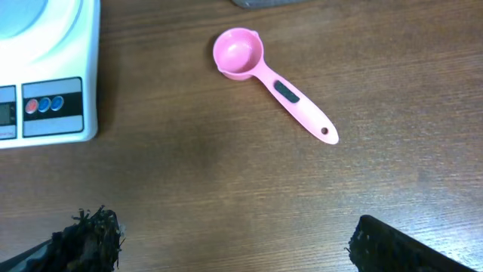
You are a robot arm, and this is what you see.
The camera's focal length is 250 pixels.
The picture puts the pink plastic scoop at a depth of 24.0 cm.
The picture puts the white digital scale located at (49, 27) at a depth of 23.9 cm.
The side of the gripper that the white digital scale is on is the left.
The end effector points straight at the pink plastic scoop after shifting 0.2 cm left and 5.2 cm up.
